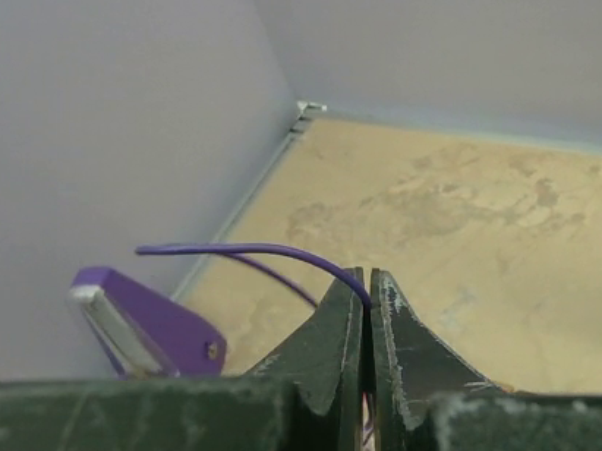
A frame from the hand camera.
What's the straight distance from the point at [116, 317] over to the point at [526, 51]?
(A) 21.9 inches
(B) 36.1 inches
(A)
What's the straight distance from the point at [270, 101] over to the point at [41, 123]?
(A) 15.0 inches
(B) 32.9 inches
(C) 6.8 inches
(A)
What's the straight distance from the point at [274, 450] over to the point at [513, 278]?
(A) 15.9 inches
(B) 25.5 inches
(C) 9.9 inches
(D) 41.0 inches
(B)
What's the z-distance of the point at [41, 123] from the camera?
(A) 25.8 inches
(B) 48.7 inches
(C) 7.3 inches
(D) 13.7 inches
(A)
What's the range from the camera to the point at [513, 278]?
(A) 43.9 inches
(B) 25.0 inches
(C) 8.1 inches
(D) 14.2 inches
(B)
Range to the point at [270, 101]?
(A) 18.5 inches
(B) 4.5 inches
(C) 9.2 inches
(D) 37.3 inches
(D)
